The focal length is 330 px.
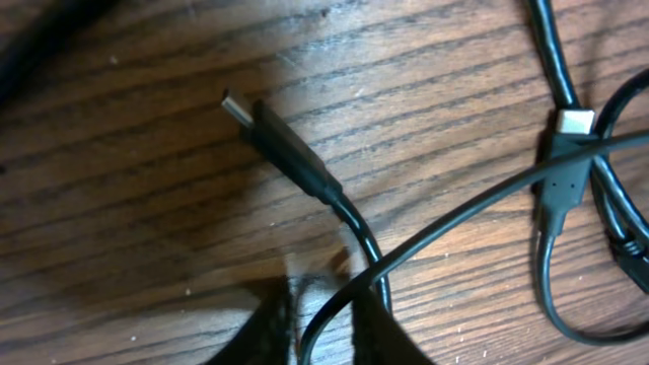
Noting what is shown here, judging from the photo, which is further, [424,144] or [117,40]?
[424,144]

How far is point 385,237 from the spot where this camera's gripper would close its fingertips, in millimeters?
26

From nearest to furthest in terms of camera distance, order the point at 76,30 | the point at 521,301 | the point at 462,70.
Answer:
1. the point at 76,30
2. the point at 462,70
3. the point at 521,301

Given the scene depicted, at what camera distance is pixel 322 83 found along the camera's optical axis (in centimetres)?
7.9

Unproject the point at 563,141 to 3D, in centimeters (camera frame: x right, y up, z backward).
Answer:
(7.2, 1.3, -9.9)

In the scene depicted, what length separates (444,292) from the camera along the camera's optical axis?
0.374 ft

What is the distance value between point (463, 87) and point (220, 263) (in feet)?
0.267

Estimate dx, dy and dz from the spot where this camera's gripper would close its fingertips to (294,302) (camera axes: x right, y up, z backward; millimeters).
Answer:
(-8, -2, -3)

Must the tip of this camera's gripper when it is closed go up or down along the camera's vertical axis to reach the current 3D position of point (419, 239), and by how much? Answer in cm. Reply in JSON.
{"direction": "up", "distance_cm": 1.8}

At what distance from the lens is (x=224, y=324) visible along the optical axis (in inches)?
3.73

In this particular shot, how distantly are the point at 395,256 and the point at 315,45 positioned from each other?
5.8cm

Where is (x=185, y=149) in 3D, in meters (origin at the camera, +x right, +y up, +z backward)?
(-0.033, 0.008, -0.076)

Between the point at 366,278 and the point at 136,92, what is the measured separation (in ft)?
0.235

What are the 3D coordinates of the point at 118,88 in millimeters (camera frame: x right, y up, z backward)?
(-44, 20, -69)

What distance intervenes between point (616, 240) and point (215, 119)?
148 mm

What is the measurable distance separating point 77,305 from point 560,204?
142 mm

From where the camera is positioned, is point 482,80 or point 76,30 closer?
point 76,30

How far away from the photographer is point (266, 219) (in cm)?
8.7

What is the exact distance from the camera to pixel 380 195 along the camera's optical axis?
9.4 centimetres

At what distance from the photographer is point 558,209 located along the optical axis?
0.348 ft

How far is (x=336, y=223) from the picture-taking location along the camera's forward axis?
0.093m

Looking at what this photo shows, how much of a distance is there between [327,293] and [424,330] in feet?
0.142

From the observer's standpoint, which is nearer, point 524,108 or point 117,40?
point 117,40

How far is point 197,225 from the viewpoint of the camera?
8.3 centimetres

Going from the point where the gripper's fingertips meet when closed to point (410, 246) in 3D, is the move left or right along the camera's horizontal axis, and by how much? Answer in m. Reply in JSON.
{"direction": "right", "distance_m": 0.024}

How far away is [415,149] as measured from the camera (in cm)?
9.2

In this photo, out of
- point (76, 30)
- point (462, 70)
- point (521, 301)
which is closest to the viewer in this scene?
point (76, 30)
